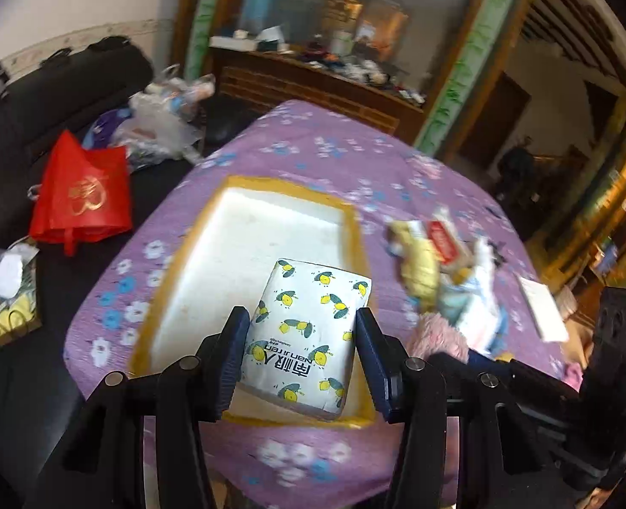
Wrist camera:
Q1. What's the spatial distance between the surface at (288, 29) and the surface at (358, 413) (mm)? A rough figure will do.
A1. 1621

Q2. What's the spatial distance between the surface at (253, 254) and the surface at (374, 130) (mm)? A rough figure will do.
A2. 682

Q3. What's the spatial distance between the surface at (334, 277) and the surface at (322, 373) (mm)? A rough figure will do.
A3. 51

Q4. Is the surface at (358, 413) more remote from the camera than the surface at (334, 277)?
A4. yes

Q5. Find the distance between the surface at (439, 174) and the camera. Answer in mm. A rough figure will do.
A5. 742

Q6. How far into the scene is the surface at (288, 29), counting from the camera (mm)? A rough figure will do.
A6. 1046

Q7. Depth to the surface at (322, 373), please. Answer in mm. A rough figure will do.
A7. 101

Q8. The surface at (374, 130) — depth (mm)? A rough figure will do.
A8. 775

